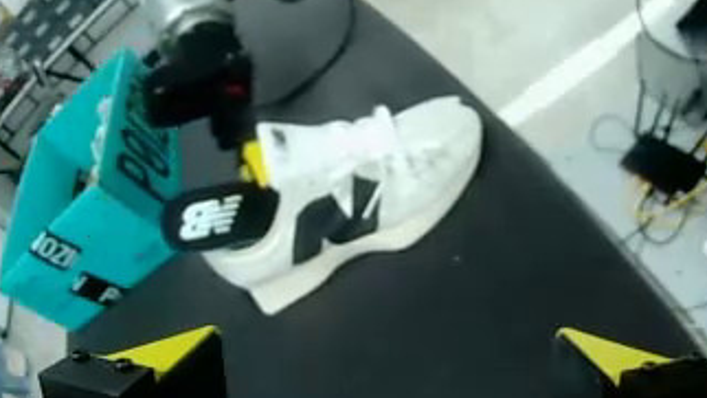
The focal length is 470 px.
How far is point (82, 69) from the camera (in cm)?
289.6
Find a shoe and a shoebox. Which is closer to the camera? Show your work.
Shoe: at (367, 185), depth ≈ 39.6 cm
Shoebox: at (84, 240), depth ≈ 48.9 cm
Comparison: 39.6 < 48.9
Closer: shoe
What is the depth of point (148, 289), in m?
0.554
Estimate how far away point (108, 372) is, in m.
0.066
